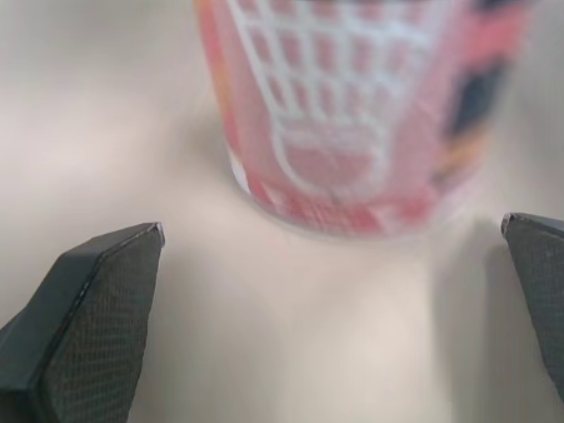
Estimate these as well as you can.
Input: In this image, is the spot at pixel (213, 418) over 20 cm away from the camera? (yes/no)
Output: No.
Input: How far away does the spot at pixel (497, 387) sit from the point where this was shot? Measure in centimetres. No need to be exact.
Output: 9 cm.
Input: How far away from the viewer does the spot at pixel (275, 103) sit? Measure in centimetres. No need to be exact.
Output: 8 cm.
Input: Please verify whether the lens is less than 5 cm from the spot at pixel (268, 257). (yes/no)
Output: No.
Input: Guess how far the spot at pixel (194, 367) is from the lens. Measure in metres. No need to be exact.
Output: 0.09 m.
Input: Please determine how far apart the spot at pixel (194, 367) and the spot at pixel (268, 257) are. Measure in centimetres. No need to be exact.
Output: 3 cm.
